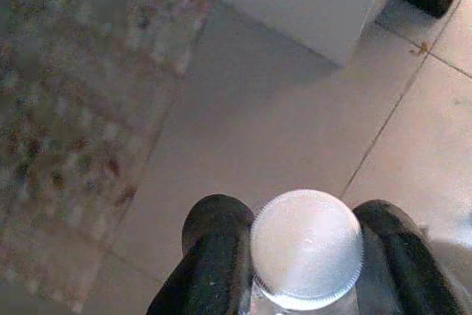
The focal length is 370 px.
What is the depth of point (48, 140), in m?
0.721
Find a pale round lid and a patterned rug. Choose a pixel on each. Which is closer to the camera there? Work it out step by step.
Pale round lid: at (305, 234), depth ≈ 8.8 cm
Patterned rug: at (84, 57), depth ≈ 69.7 cm
Comparison: 8.8 < 69.7
Answer: pale round lid
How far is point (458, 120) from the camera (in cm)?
63.9
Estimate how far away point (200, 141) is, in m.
0.690
